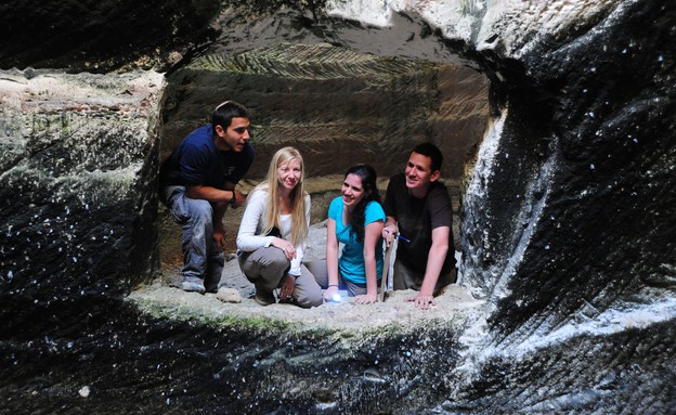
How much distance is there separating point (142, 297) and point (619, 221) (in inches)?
65.9

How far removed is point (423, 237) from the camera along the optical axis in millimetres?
3727

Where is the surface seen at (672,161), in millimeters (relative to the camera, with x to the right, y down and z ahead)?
(1156, -157, 3225)

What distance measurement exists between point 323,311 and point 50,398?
979mm

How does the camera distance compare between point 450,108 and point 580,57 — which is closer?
point 580,57

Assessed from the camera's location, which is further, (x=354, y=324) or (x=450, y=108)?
(x=450, y=108)

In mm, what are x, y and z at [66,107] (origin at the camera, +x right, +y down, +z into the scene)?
(-909, -334, 3121)

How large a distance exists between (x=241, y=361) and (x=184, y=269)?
0.47 m

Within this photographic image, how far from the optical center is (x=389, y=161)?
5.77 metres

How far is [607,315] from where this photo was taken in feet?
10.8

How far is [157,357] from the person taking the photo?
3184 millimetres

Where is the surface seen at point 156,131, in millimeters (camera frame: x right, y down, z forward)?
(-632, -264, 3248)

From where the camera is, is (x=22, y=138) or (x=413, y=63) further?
(x=413, y=63)

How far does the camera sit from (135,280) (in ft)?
10.7

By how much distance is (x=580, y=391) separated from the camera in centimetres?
325

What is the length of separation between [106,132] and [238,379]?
96cm

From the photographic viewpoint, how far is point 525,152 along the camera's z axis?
3332 millimetres

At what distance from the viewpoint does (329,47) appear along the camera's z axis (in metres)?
5.50

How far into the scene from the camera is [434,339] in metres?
3.27

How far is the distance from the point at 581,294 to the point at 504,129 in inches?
25.3

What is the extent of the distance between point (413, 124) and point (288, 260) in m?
2.47
